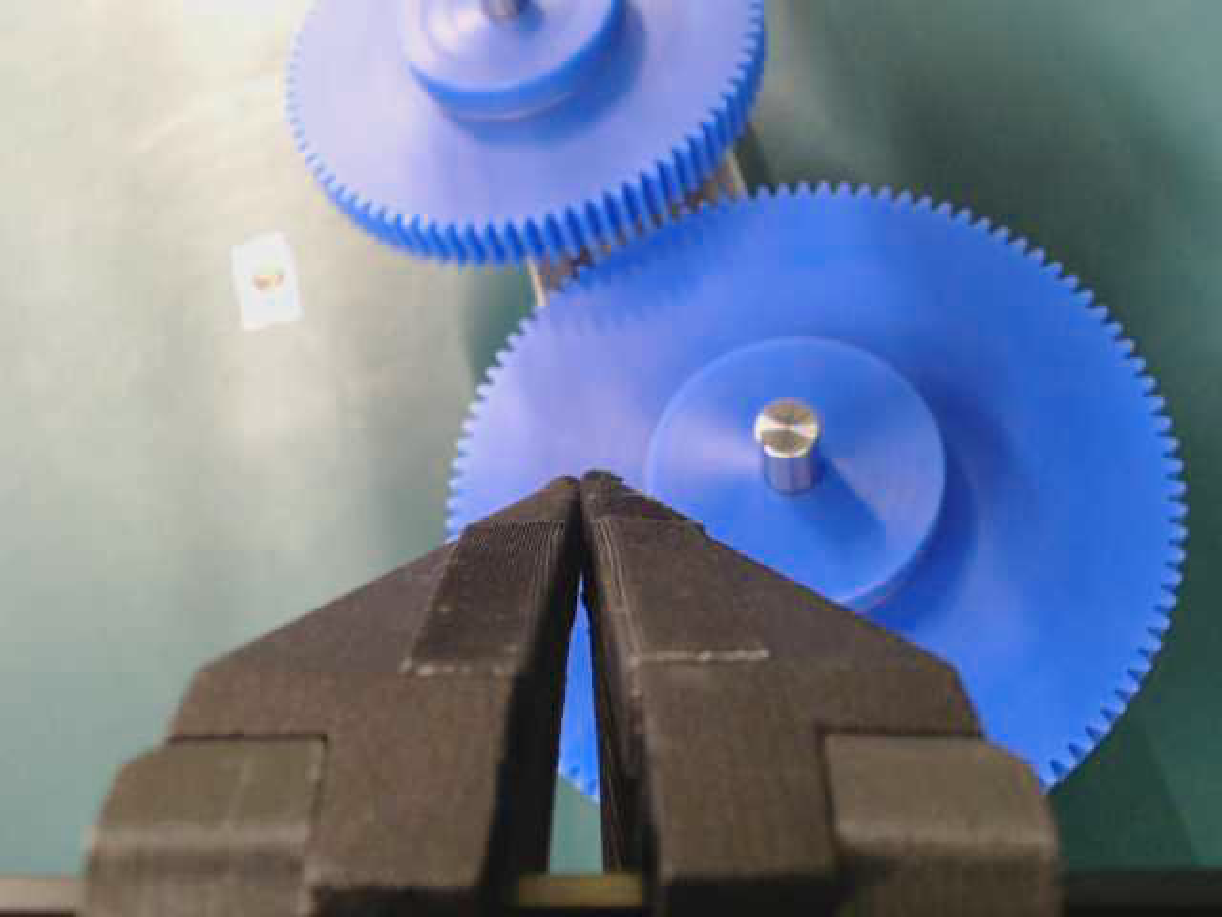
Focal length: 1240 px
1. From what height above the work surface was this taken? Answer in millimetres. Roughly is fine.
Around 289 mm
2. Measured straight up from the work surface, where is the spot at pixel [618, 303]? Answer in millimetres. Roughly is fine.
Around 53 mm
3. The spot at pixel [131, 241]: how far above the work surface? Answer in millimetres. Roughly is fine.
Around 0 mm
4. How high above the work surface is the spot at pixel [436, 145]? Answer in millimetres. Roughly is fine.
Around 75 mm
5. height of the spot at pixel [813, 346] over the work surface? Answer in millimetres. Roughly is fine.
Around 62 mm
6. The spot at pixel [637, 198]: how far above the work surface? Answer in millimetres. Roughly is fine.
Around 72 mm
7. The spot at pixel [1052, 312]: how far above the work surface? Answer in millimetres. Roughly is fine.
Around 52 mm
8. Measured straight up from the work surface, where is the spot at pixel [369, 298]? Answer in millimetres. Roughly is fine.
Around 0 mm
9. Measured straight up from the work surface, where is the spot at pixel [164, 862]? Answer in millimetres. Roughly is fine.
Around 232 mm
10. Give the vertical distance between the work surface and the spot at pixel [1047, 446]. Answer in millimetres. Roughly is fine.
Around 52 mm
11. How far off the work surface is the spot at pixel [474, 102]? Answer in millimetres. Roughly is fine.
Around 83 mm
